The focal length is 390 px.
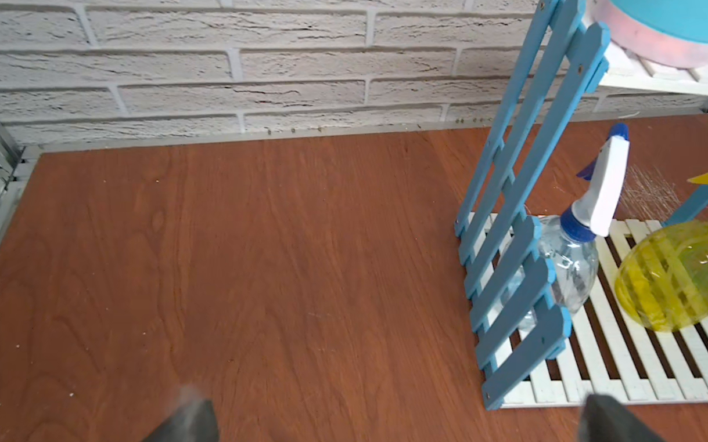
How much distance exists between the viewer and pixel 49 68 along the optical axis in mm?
491

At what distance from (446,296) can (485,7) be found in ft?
1.21

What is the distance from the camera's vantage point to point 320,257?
0.46 metres

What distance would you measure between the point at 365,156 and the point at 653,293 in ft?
1.25

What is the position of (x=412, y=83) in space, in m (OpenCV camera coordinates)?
(0.090, -0.196, 0.578)

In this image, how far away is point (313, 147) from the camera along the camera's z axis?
0.56 meters

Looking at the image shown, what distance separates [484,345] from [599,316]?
15.2 centimetres

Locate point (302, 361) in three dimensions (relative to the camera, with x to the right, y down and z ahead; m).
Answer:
(-0.046, 0.125, 0.395)

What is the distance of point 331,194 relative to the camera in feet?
1.69

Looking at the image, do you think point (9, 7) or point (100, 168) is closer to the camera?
point (9, 7)

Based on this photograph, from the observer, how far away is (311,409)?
1.217 feet

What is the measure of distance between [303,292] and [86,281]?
0.22 m

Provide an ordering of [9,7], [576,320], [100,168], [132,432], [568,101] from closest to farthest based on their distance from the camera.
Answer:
[568,101] < [132,432] < [576,320] < [9,7] < [100,168]

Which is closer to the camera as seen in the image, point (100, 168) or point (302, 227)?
point (302, 227)

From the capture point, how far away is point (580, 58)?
0.22 metres

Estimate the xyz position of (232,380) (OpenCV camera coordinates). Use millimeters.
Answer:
(-108, 135, 386)

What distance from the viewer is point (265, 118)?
0.59m

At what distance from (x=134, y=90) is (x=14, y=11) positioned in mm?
124

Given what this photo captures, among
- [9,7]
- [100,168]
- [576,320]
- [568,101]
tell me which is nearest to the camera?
[568,101]

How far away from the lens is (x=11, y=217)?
1.625ft

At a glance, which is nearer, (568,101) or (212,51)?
(568,101)

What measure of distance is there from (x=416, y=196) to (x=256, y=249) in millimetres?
209

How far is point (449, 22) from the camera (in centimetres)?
51.2
